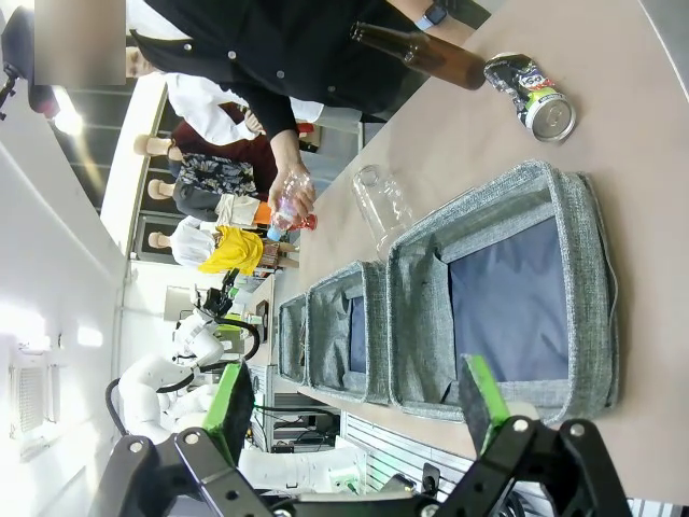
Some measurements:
Q: The spot at (136, 211) and the dark can @ (528, 97): which one is nearer to the camera?
A: the dark can @ (528, 97)
Q: What depth would a depth sensor at the camera report for the spot at (56, 267)?
A: 9.0 ft
Q: The spot at (282, 394) or the spot at (562, 204): which one is nearer the camera?
A: the spot at (562, 204)
Q: I want to know how far the spot at (66, 191) is from the camera.
A: 9.3 ft
Q: camera distance: the spot at (375, 67) less than the spot at (242, 129)? (Y/N)
A: Y
